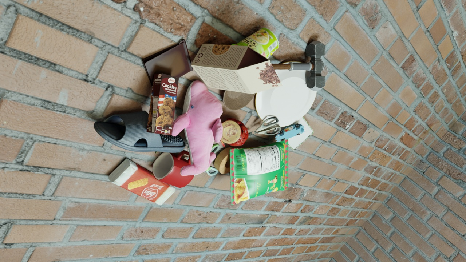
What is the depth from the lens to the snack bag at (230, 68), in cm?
81.2
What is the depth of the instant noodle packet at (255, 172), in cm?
117.5
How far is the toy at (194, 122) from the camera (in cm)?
90.5
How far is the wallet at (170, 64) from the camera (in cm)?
81.9
